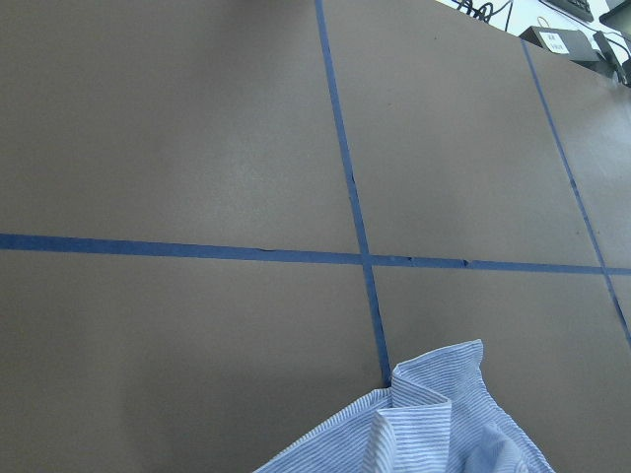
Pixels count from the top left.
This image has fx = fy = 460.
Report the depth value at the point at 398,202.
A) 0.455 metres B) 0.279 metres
A
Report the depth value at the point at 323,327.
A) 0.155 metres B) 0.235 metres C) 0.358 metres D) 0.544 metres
C
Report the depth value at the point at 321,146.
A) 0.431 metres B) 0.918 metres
A
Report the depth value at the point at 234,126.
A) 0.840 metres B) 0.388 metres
B
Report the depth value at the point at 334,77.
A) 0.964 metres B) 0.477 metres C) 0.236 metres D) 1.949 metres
B
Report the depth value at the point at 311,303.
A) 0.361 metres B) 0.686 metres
A
